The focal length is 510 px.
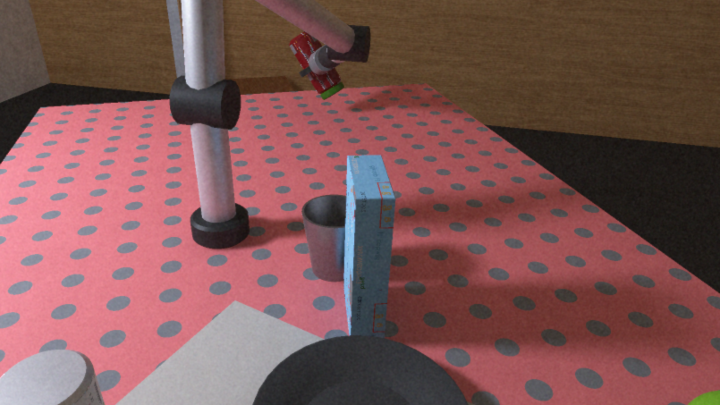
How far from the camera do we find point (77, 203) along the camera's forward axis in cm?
79.7

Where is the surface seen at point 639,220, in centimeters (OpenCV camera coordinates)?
(134.4, 8.6, 250.2)

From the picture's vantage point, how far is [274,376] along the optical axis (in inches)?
19.23

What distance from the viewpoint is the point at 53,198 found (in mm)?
806

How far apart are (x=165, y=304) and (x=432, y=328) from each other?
316 mm

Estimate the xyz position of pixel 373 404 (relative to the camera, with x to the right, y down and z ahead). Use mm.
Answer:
(13, 192, 489)

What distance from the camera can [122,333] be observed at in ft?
1.833

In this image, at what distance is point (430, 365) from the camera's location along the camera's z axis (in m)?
0.510

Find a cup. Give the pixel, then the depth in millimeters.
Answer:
[326, 238], 609 millimeters

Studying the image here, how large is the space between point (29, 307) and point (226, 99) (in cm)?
33.6

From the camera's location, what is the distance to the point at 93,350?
53.6 cm

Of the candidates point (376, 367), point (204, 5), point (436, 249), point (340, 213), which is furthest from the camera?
point (436, 249)

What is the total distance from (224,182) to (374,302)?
0.275 metres

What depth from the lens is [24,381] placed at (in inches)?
13.79

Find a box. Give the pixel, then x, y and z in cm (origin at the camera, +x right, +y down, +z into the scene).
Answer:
(368, 244), at (0.8, 4.1, 49.7)

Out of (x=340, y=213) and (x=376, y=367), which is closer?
(x=376, y=367)

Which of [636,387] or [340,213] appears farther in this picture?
[340,213]

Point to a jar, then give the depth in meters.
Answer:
[303,54], 1.107 meters

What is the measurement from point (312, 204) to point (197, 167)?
0.161 metres

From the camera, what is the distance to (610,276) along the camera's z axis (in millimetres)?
687
